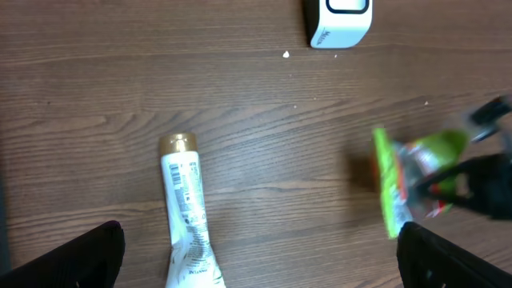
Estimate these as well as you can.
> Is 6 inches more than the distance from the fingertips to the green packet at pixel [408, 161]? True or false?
false
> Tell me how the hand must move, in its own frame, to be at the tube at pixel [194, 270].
left by 2.9 inches, down by 7.7 inches, forward by 5.4 inches
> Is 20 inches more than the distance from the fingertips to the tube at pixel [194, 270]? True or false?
true
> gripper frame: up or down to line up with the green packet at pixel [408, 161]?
down
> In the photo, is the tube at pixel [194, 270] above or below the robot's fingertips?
below
